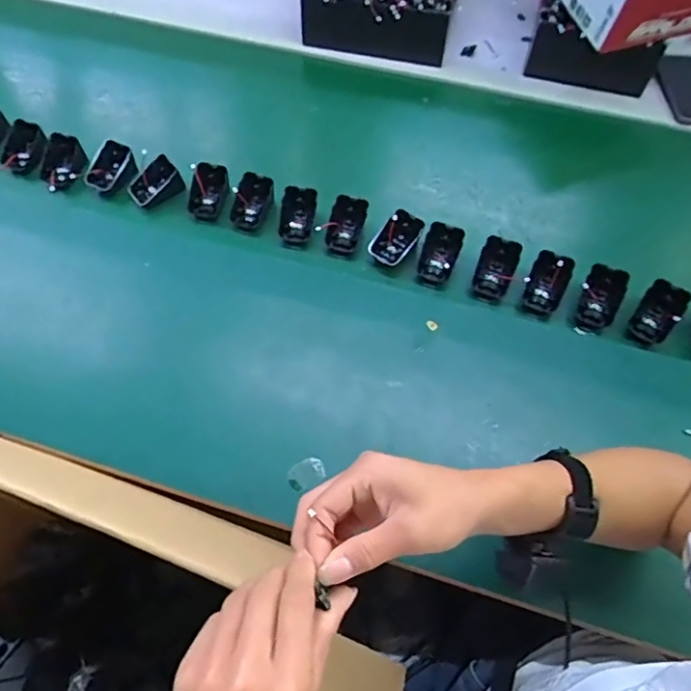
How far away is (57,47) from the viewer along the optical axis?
45.62 inches

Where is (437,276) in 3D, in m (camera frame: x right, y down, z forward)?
(0.113, -0.084, 0.665)

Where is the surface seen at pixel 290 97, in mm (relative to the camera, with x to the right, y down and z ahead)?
(-103, -460, 1010)

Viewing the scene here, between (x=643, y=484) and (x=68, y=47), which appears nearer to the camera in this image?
(x=643, y=484)

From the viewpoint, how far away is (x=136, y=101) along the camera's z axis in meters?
1.213

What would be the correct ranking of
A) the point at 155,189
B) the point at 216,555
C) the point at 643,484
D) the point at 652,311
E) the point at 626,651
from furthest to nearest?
the point at 155,189, the point at 652,311, the point at 626,651, the point at 216,555, the point at 643,484

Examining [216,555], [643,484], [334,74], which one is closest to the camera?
[643,484]

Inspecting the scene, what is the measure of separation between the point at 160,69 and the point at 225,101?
157 mm

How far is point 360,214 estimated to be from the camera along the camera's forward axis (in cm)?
68.3

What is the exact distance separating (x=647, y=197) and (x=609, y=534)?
0.540 meters

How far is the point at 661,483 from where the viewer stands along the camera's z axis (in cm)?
42.6

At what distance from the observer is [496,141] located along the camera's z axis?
0.769m

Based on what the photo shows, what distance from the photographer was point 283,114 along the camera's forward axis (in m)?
1.049

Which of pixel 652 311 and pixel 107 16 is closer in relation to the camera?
pixel 652 311

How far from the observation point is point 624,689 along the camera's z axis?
0.326m

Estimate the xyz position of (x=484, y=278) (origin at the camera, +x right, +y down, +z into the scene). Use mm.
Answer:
(171, -82, 665)

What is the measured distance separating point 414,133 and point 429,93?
2.61 inches

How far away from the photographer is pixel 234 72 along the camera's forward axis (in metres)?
1.051

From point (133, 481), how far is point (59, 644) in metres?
0.258

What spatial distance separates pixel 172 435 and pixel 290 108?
67.4 cm

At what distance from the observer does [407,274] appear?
2.182ft

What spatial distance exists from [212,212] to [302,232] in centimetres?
12.1

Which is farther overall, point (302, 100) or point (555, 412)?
point (302, 100)
